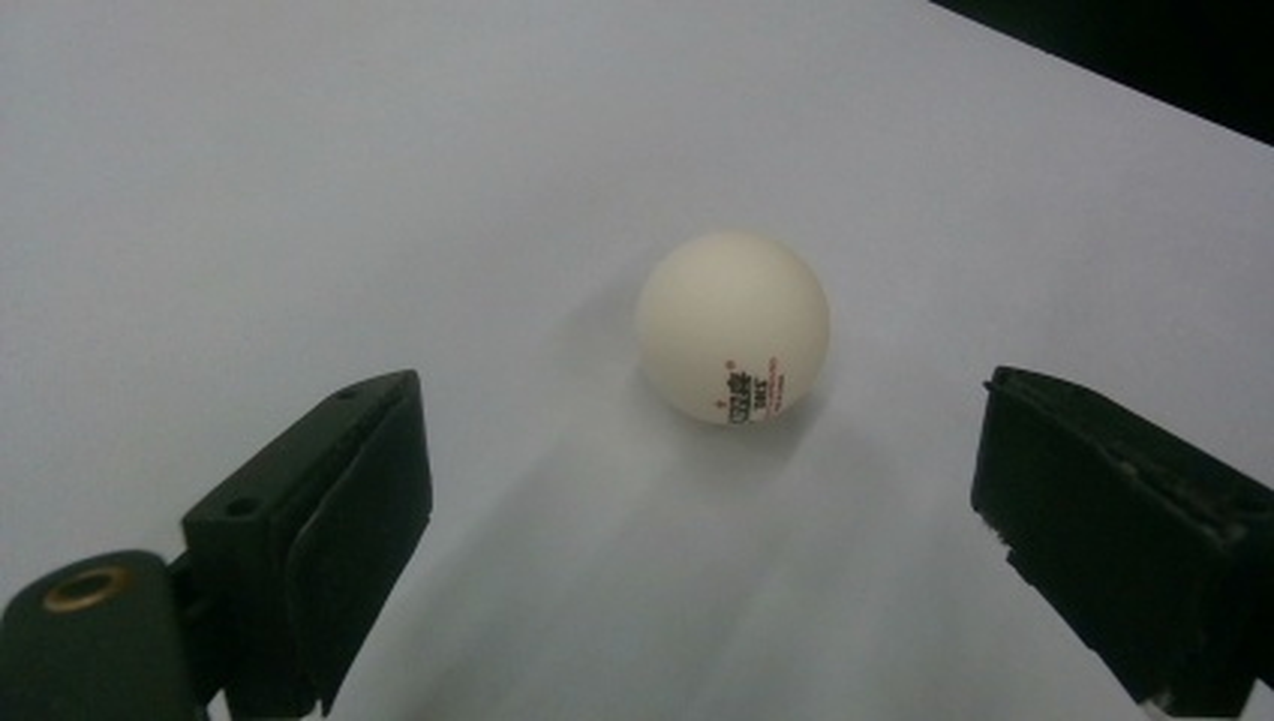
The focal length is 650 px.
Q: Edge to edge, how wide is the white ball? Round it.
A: Approximately 4 cm.
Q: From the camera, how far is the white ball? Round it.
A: Approximately 12 cm.
